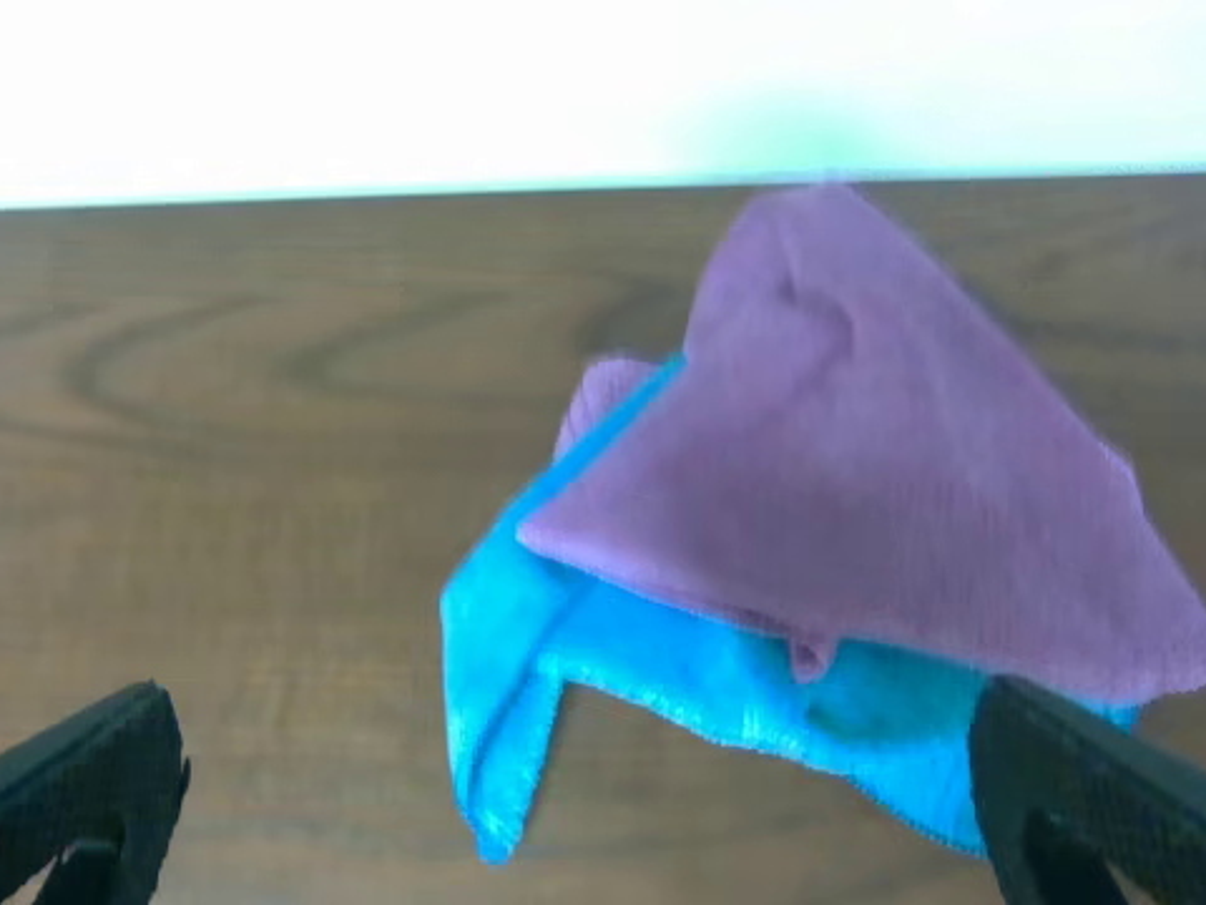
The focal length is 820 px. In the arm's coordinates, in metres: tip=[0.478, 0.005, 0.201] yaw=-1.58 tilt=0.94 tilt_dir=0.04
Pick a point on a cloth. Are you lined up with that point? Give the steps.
Cloth: at (860, 488)
Going straight down, the gripper lands at: (602, 850)
Offset right in the image ≈ 0.087 m
Offset up in the image ≈ 0.103 m
Image right, in the arm's axes = (cos(yaw), sin(yaw)) = (cos(-1.58), sin(-1.58)) = (-0.009, -1.000)
Image up, in the arm's axes = (-sin(yaw), cos(yaw)) = (1.000, -0.009)
Move = offset right × image right + offset up × image up = 0.087 × (-0.009, -1.000) + 0.103 × (1.000, -0.009) = (0.102, -0.088) m
New position = tip + move = (0.478, 0.005) + (0.102, -0.088) = (0.580, -0.083) m
Distance to move = √(0.102² + (-0.088)²) = 0.135 m
Lined up (within 0.02 m)? 0.135 ≥ 0.02, so no
